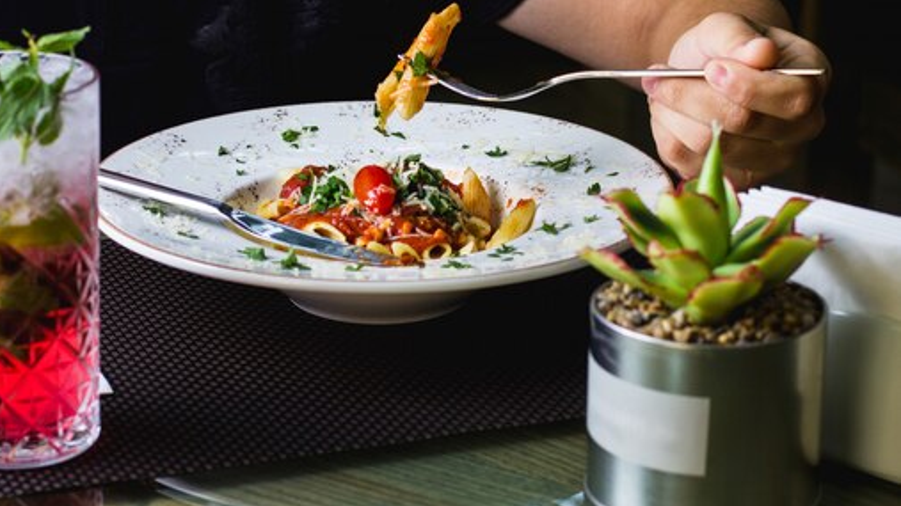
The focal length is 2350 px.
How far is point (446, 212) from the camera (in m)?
1.17
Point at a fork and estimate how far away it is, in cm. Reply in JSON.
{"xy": [578, 75], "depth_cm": 113.8}
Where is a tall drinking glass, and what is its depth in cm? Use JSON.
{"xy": [9, 274], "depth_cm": 92.7}
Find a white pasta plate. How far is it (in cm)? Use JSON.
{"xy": [356, 144], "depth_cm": 124.1}
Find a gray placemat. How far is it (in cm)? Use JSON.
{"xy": [263, 375], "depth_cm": 103.1}
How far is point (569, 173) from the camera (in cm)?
117.4
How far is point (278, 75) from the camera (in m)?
1.49
